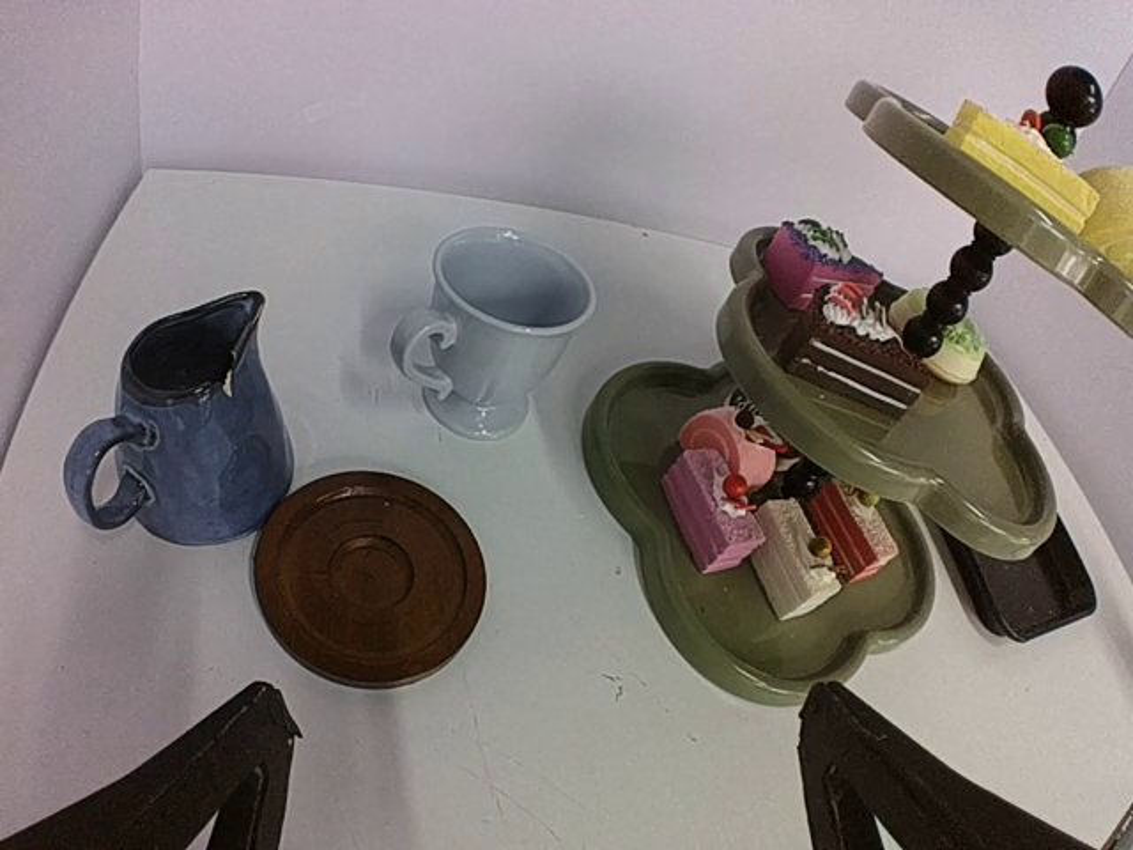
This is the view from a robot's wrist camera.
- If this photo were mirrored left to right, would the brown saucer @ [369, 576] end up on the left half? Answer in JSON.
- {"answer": "no"}
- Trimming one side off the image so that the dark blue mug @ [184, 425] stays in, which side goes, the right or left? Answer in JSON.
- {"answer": "right"}
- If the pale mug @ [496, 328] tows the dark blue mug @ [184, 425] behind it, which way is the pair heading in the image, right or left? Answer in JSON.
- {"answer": "right"}
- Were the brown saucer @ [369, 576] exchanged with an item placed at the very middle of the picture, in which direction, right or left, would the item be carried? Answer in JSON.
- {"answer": "left"}
